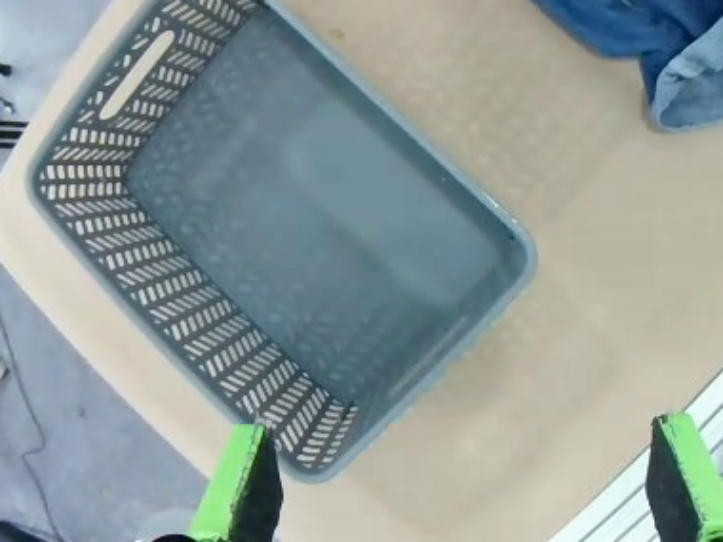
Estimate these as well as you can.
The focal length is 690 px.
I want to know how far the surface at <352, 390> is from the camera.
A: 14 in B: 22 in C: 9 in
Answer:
B
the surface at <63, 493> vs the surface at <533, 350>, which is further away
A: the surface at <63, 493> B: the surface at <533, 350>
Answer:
A
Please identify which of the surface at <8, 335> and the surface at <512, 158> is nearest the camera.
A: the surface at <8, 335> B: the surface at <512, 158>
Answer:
B
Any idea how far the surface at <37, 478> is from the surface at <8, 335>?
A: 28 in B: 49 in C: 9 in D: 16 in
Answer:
D
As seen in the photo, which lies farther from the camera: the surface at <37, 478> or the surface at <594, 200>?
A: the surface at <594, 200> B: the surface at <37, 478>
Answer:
B
